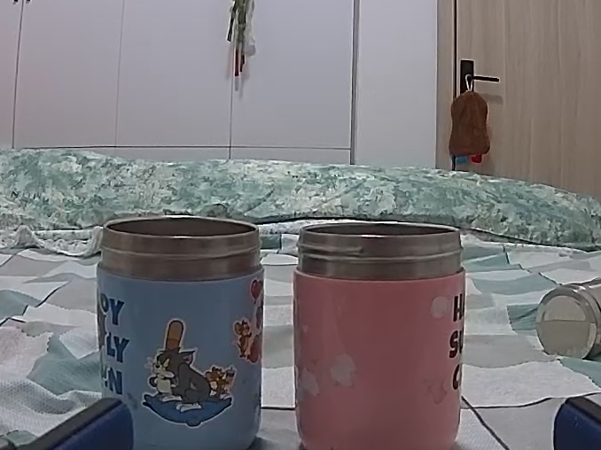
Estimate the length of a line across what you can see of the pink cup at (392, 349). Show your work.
Real size: about 7.5 cm
Opposite edges: (293, 349), (462, 349)
Size in the image = 462 - 293 = 169 px
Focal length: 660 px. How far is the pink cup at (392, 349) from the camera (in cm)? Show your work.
Distance from the camera = focal length * real size / size in the image = 660 * 7.5 / 169 = 29.3 cm
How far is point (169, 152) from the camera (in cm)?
223.6
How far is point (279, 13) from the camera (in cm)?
222.0
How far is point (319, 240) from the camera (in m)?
0.286
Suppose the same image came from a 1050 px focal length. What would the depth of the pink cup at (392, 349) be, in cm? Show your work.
Distance from the camera = focal length * real size / size in the image = 1050 * 7.5 / 169 = 46.6 cm
